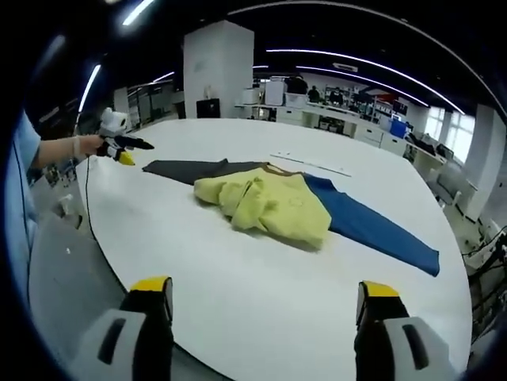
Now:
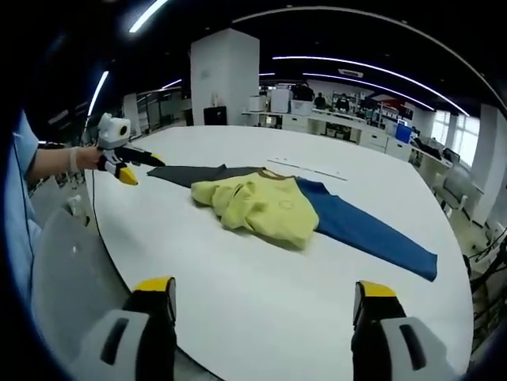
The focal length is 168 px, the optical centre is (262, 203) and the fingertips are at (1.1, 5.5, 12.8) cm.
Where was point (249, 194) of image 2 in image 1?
[258, 192]
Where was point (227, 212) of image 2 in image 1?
[238, 212]
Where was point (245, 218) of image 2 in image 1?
[259, 218]
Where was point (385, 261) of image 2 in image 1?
[393, 258]
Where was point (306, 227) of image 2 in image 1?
[322, 226]
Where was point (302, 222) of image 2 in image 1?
[316, 221]
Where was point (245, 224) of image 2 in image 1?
[259, 224]
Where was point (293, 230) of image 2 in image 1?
[309, 230]
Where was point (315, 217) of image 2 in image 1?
[327, 215]
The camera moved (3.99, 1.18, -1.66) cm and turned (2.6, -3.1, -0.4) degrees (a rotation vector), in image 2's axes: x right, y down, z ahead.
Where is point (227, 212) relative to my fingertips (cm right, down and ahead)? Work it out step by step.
Match in image 1: (238, 212)
Lens distortion: small
Corrected for the turn = (238, 212) rotated by (-2.6, 3.1, 0.4) degrees = (247, 219)
Disparity in x = 247 − 227 = 20 px
Pixels from centre = 247 − 262 = -15 px
Depth = (focal length × move right − pixels from centre × move ahead) / disparity = (168 × 3.99 − (-15) × (-1.66)) / 20 = (670.32 − 24.9) / 20 = 645.42 / 20 = 32.3 cm
Right of the camera = (x − centre x) × depth / focal length = (227 − 262) × 32.3 / 168 = -6.7 cm
Down from the camera = (y − centre y) × depth / focal length = (212 − 203) × 32.3 / 168 = 1.7 cm
From the fingertips = (right, down, depth) − fingertips = (-6.7, 1.7, 32.3) − (1.1, 5.5, 12.8) = (-7.8, -3.8, 19.5) cm
Between the fingers? no
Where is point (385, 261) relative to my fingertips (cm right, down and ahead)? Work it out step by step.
Match in image 1: (393, 258)
Lens distortion: too large to triangulate
Estimated depth ≈ 23.6 cm
Right of the camera ≈ 22.8 cm
Down from the camera ≈ 10.7 cm
From the fingertips = (right, down, depth) − fingertips = (22.8, 10.7, 23.6) − (1.1, 5.5, 12.8) = (21.7, 5.2, 10.8) cm
Between the fingers? no
